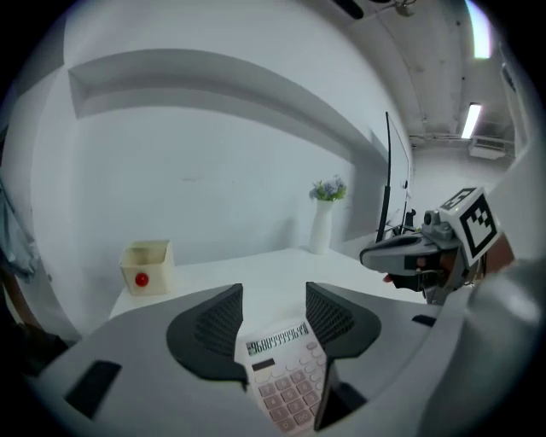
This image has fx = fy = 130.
Prompt: Estimate the distance between the camera and the point at column 375, row 219. Reply in plain English.
Response: Seen from the camera, the point at column 375, row 219 lies at a depth of 56.0 inches.

Prompt: Let me know the depth of the point at column 268, row 133. Reply in plain English.
Response: In this image, the depth of the point at column 268, row 133 is roughly 21.2 inches.

Prompt: Which is farther from the spot the photo was taken from, the point at column 319, row 111 or the point at column 366, row 255? Reply in plain English.
Response: Depth comparison of the point at column 319, row 111 and the point at column 366, row 255: the farther is the point at column 319, row 111.

